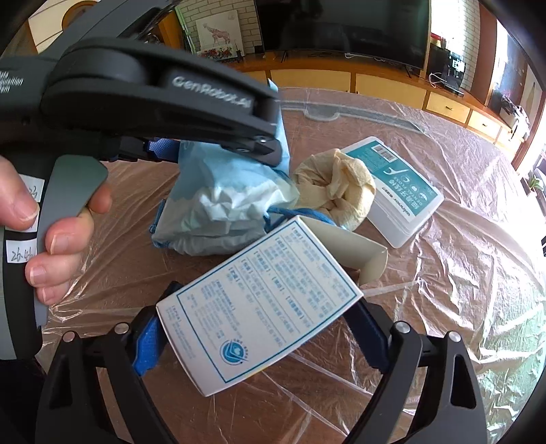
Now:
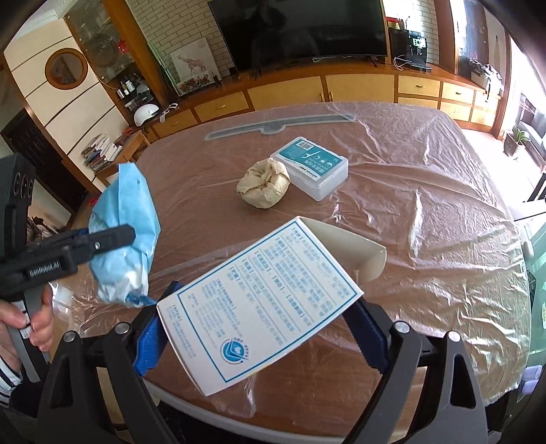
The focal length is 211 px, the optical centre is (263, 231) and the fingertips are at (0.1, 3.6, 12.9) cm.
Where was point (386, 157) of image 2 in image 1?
[465, 197]
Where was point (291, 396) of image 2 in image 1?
out of view
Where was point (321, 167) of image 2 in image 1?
[414, 199]
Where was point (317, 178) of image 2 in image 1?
[409, 215]
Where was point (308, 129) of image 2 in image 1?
[371, 128]
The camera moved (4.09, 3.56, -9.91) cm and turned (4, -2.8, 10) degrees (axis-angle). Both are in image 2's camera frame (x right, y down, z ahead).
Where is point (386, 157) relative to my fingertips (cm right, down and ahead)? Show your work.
Match in image 1: (465, 197)
Lens distortion: too large to triangulate
Estimated depth ≈ 22.5 cm
Right of the camera ≈ 15.8 cm
Down from the camera ≈ -9.5 cm
Offset = (right, down, depth) - fingertips = (15.8, -9.5, 22.5) - (0.1, 3.6, 12.9) = (15.7, -13.1, 9.6) cm
If I closed now, would that point be between the fingertips? no
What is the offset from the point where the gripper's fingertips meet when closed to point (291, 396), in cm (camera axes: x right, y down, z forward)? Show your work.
Match in image 1: out of view, so can't triangulate
Estimated depth ≈ 12.8 cm
Right of the camera ≈ 2.3 cm
Down from the camera ≈ 13.0 cm
Offset = (right, down, depth) - fingertips = (2.3, 13.0, 12.8) - (0.1, 3.6, 12.9) = (2.2, 9.4, -0.1) cm
If I closed now, would that point be between the fingertips? no
